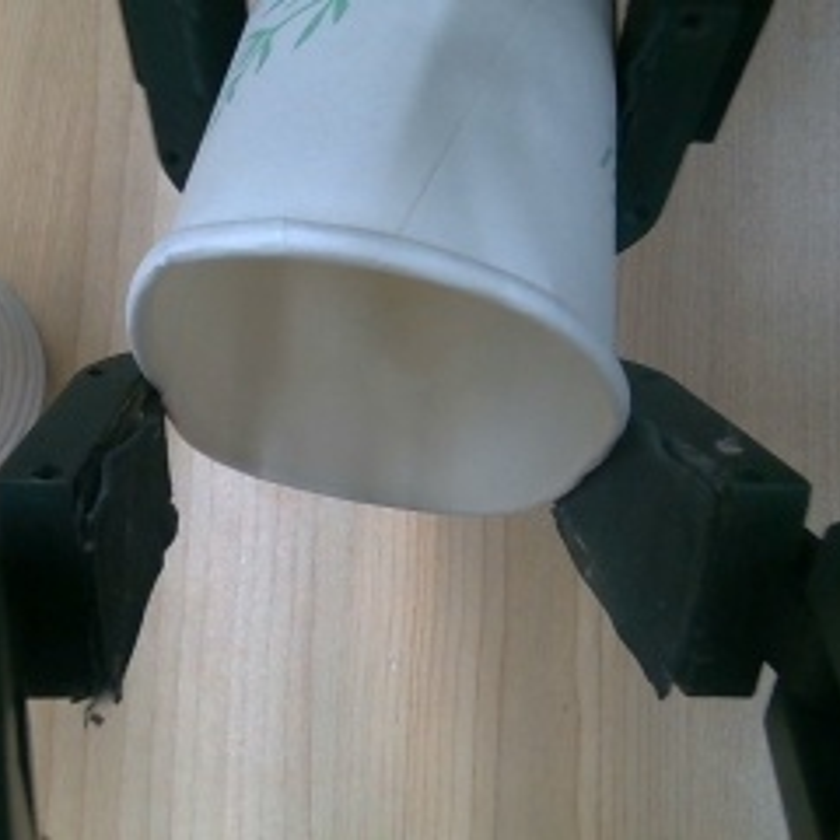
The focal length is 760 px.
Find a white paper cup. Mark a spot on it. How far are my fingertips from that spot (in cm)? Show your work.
Where the fingertips would meet: pixel (386, 433), depth ≈ 11.2 cm
White paper cup: pixel (414, 152), depth ≈ 6.8 cm
Ahead = object depth - fingertip depth = 6.8 - 11.2 = -4.4 cm
Right of the fingertips ≈ -0.1 cm
Down from the fingertips ≈ -2.6 cm
Distance = √(ahead² + right² + down²) = √((-4.4)² + (-0.1)² + (-2.6)²) = 5.1 cm
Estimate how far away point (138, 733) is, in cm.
20.8
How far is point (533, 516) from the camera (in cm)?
19.0
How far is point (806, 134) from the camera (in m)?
0.18
